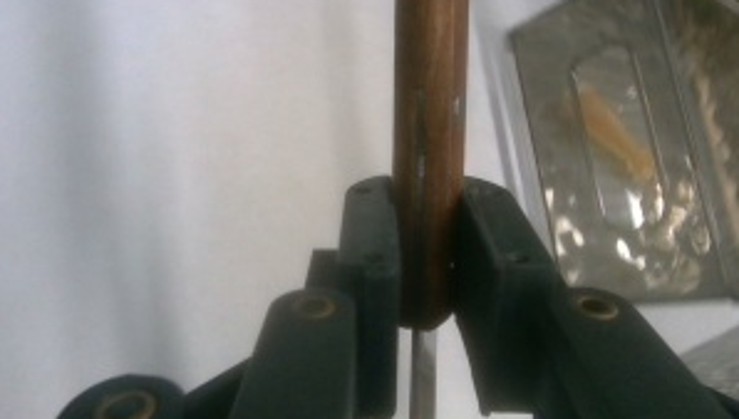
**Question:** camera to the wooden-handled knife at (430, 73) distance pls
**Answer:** The wooden-handled knife at (430, 73) sits about 8.5 centimeters away.

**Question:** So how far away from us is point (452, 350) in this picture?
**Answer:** Roughly 21.8 centimeters from the viewpoint.

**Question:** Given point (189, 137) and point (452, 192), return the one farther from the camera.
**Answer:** Looks like point (189, 137).

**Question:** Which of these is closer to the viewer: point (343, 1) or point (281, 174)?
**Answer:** Pretty sure it's point (281, 174).

